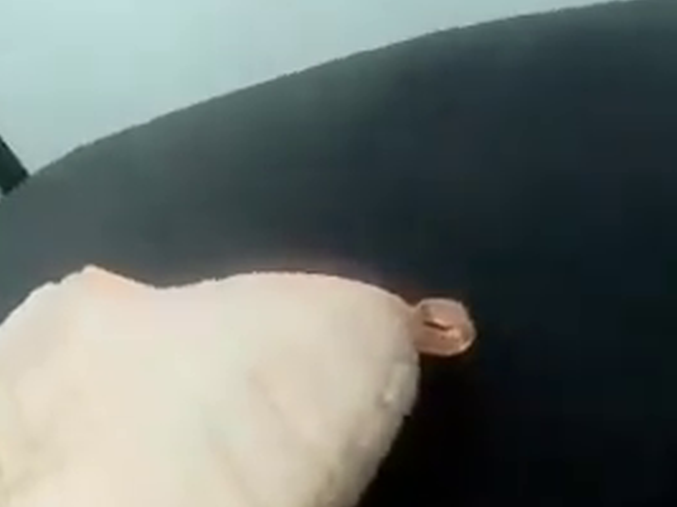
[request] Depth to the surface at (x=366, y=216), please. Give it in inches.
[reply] 11.1 inches.
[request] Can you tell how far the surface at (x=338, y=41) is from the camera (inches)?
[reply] 24.3 inches.
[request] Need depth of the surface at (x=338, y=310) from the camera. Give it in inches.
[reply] 5.3 inches.
